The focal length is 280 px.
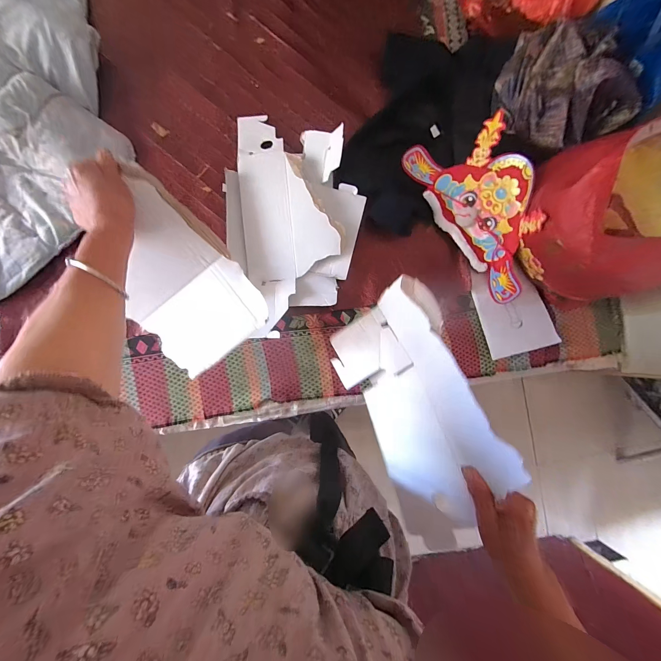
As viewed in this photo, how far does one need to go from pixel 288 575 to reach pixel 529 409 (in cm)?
142.6

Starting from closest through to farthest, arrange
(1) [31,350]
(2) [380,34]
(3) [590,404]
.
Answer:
(1) [31,350]
(2) [380,34]
(3) [590,404]

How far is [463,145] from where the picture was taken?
71.6cm

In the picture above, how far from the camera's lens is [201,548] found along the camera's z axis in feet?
0.681

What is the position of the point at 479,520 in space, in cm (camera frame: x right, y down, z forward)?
(17.5, 22.3, 33.1)

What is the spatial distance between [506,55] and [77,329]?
1084 millimetres

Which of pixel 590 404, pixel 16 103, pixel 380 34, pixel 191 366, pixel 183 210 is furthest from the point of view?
pixel 590 404

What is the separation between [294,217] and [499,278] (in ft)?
1.759

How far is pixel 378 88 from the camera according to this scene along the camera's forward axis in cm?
74.2

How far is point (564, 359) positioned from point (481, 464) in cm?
60.7

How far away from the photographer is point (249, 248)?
69.4cm

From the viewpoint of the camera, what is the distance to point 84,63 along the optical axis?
25.13 inches

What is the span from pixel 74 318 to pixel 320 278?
493 mm

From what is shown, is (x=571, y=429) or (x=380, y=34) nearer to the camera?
(x=380, y=34)

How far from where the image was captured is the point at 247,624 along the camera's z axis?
0.171m

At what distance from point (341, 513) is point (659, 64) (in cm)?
95.3

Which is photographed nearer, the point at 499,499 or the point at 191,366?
the point at 499,499

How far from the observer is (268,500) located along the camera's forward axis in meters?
0.322

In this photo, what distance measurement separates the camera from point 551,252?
1.927 feet

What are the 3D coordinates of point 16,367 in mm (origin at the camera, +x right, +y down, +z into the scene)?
(-247, 29, 222)

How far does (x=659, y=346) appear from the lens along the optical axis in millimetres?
755

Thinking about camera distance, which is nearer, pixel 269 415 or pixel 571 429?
pixel 269 415

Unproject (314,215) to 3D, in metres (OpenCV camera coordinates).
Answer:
(-0.039, -0.275, 0.674)
